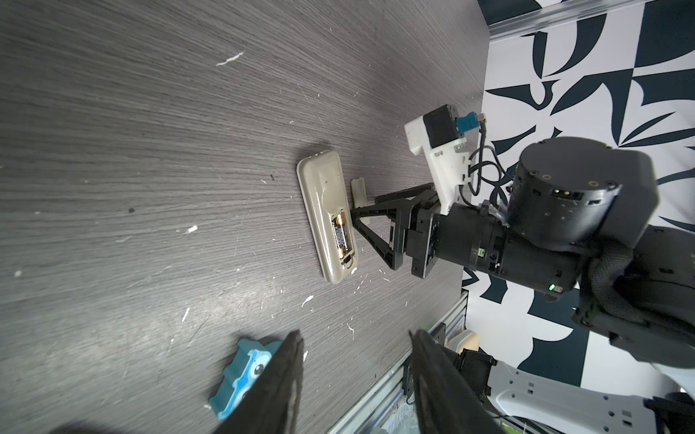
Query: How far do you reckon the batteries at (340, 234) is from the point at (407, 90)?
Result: approx. 23.9 cm
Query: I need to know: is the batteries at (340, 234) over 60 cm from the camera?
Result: no
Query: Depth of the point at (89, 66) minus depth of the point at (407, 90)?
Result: approx. -24.1 cm
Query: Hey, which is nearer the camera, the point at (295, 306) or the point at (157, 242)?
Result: the point at (157, 242)
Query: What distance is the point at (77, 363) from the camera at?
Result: approx. 13.5 cm
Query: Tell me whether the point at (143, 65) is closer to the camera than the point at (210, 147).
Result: yes
